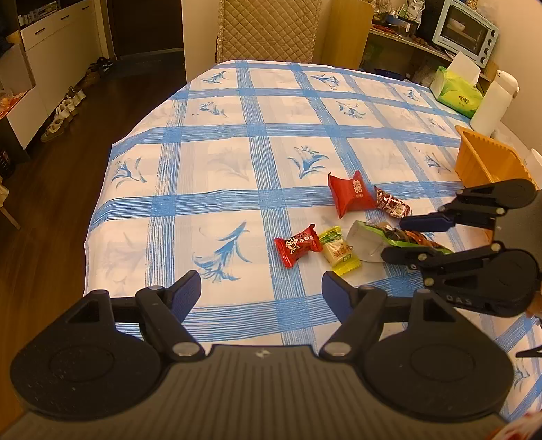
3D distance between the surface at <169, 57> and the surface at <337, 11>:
199.9 centimetres
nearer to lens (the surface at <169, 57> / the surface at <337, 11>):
the surface at <337, 11>
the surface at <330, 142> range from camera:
33.9 centimetres
